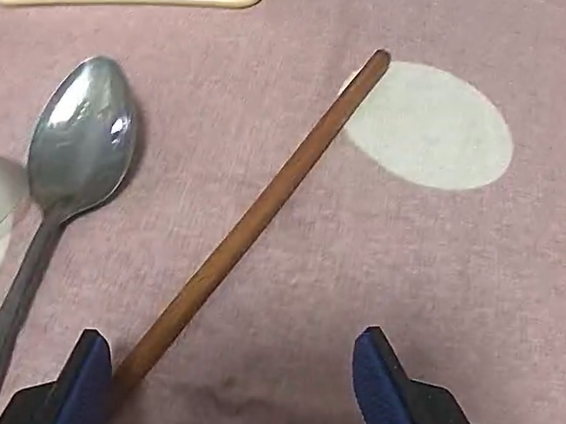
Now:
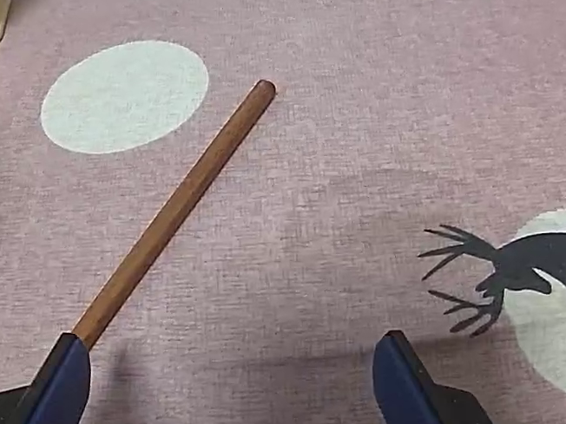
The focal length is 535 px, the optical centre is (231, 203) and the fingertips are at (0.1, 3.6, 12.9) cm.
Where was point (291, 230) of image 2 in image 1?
out of view
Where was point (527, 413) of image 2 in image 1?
out of view
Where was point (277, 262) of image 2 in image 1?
out of view
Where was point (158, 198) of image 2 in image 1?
[483, 254]
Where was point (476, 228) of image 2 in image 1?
out of view
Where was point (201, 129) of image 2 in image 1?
[513, 192]
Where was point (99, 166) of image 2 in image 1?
[418, 198]
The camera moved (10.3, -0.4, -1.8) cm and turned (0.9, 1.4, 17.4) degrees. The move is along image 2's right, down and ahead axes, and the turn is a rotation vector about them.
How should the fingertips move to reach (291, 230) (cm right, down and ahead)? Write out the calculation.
Match in image 1: out of view, so can't triangulate
Estimated depth ~ 16.3 cm
Right of the camera = (x - centre x) * depth / focal length = (291 - 231) * 16.3 / 535 = 1.8 cm
Down from the camera = (y - centre y) * depth / focal length = (230 - 203) * 16.3 / 535 = 0.8 cm
Offset = (right, down, depth) - fingertips = (1.8, 0.8, 16.3) - (0.1, 3.6, 12.9) = (1.7, -2.8, 3.4) cm
Between the fingers? no
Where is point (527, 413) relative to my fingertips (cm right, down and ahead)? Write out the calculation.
Match in image 1: out of view, so can't triangulate
Estimated depth ~ 11.6 cm
Right of the camera ~ 7.7 cm
Down from the camera ~ 5.5 cm
Offset = (right, down, depth) - fingertips = (7.7, 5.5, 11.6) - (0.1, 3.6, 12.9) = (7.6, 1.9, -1.3) cm
Between the fingers? no
